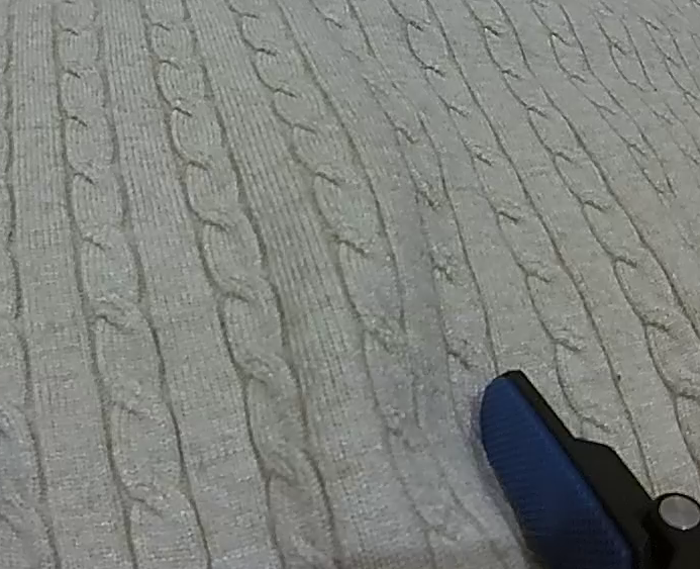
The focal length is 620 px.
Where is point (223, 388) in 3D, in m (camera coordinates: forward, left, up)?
(0.117, 0.024, -0.020)

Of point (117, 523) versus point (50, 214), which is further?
point (50, 214)

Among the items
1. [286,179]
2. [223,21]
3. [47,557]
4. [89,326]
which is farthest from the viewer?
[223,21]

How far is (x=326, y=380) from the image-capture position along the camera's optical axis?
0.398 ft

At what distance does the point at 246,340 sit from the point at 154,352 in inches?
0.73

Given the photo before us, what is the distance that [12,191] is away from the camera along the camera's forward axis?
13.0 cm

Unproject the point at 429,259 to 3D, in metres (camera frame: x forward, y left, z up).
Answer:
(0.141, -0.018, 0.006)

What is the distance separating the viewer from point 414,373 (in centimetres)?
12.6

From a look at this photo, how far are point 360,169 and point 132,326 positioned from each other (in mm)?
66

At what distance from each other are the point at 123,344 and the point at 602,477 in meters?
0.091

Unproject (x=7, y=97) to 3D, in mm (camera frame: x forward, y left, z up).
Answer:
(143, 91, 50)

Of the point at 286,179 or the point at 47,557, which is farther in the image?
the point at 286,179

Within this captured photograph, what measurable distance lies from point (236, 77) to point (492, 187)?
7.4cm

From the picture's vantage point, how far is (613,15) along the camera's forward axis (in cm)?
21.7

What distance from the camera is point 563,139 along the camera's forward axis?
17.3cm

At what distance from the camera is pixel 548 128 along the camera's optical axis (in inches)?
6.87

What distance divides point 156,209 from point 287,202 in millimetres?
30

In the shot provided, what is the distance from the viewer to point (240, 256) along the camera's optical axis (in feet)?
0.433

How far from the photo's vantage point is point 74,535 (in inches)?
3.82

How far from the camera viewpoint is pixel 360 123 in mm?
158

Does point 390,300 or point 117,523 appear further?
point 390,300

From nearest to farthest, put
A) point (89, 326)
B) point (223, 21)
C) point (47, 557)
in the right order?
1. point (47, 557)
2. point (89, 326)
3. point (223, 21)

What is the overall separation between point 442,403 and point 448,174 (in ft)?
0.200
